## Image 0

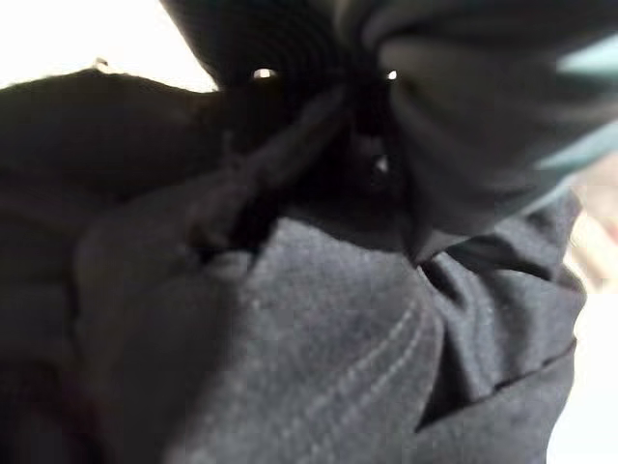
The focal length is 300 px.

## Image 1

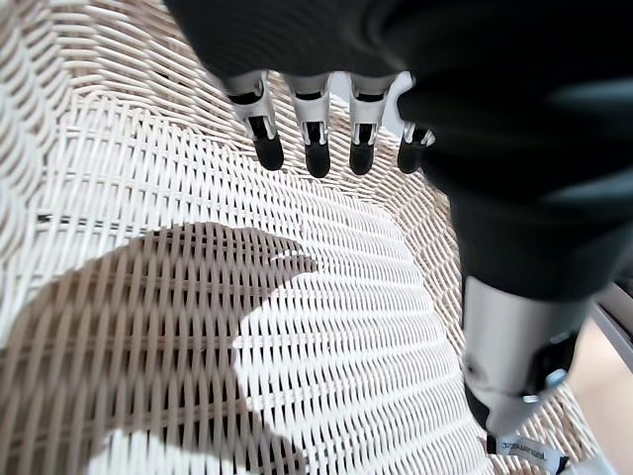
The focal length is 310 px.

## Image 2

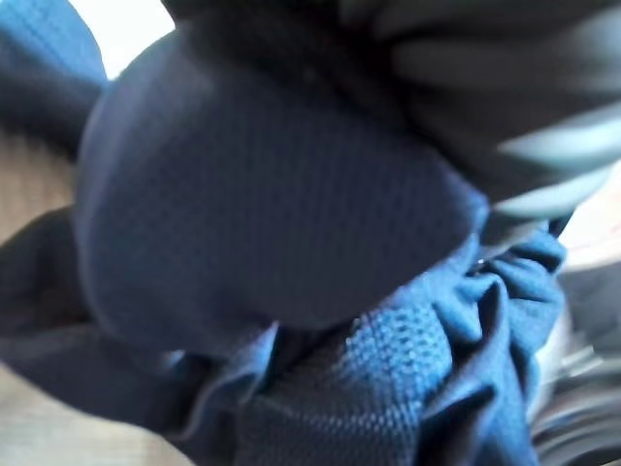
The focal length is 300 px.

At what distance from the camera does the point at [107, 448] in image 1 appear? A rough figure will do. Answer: 10cm
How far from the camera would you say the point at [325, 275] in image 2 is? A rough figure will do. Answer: 6cm
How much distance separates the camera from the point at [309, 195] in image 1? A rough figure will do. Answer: 26cm
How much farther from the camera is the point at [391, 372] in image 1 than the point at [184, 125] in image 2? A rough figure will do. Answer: 15cm
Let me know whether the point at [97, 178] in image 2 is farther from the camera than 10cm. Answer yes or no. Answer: no
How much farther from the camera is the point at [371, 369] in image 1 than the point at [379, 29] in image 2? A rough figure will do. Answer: 15cm
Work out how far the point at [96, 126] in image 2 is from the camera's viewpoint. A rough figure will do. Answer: 6cm
